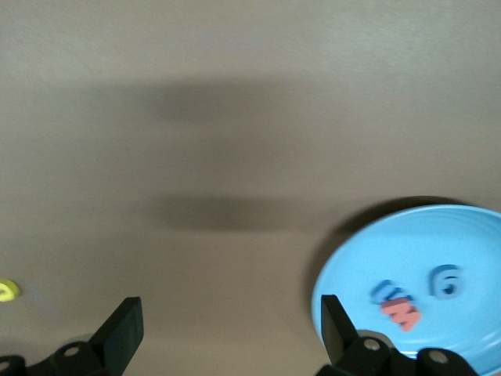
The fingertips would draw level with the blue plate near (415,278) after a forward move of 0.107 m.
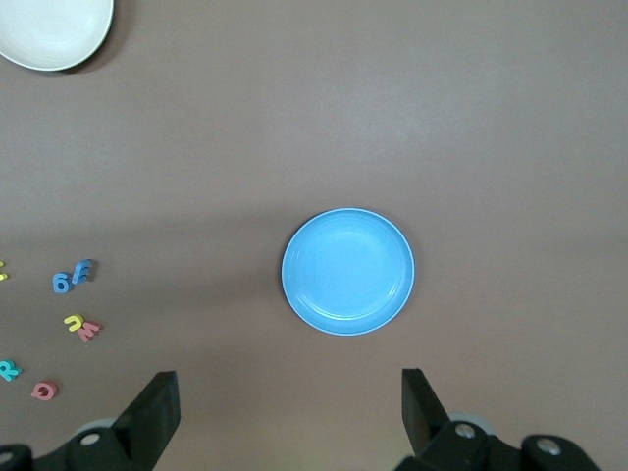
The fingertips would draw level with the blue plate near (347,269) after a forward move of 0.417 m.
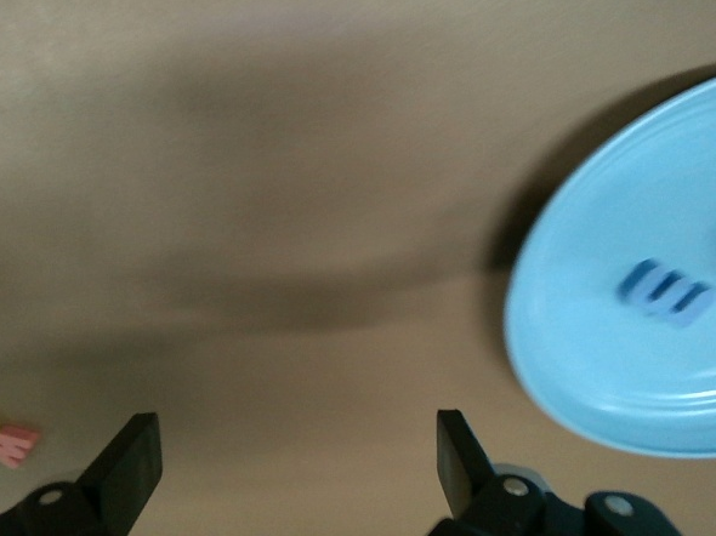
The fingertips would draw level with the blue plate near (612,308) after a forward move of 0.066 m.
